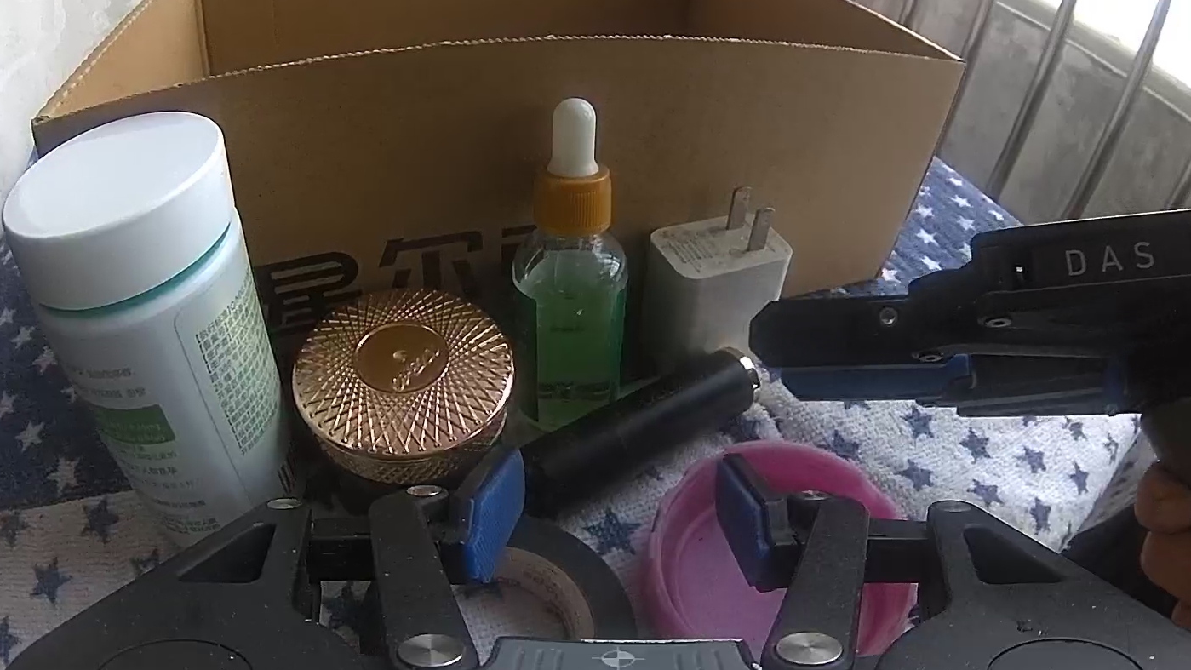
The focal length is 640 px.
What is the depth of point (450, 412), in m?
0.14
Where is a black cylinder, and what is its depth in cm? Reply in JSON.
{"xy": [637, 426], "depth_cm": 17.1}
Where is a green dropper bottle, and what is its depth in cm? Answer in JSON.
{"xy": [570, 283], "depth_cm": 16.2}
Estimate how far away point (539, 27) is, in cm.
33.6
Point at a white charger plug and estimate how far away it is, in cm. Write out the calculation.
Pixel: (718, 286)
Opposite edges: (641, 318), (791, 248)
Apparent span = sqrt((791 - 641)^2 + (318 - 248)^2) = 166 px
Real span ≈ 5.1 cm
Depth = focal length * real span / apparent span = 640 * 5.1 / 166 = 19.7 cm
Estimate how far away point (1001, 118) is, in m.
0.89
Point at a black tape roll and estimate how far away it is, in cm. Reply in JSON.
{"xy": [568, 586], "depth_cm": 14.0}
